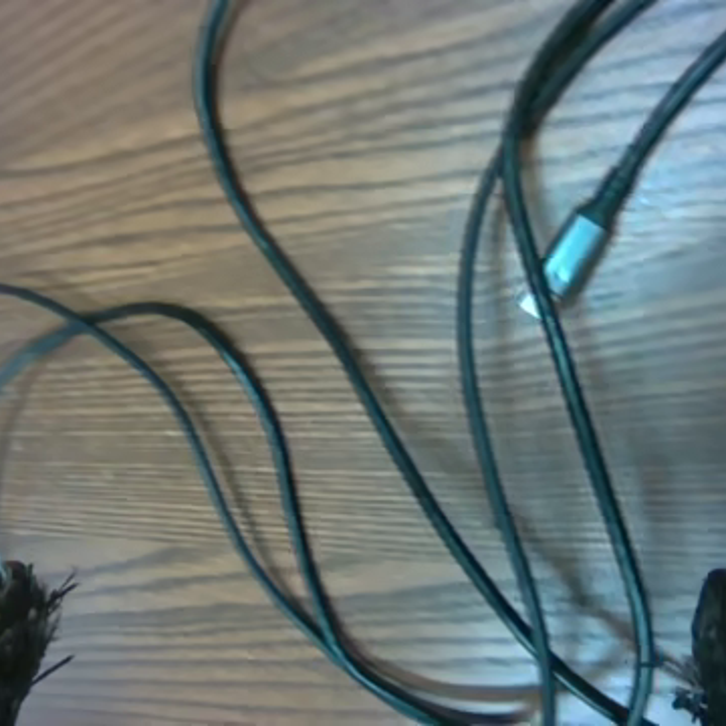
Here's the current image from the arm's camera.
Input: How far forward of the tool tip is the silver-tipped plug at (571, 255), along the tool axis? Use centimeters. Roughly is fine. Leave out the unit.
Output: 10
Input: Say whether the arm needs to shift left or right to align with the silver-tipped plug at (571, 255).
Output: right
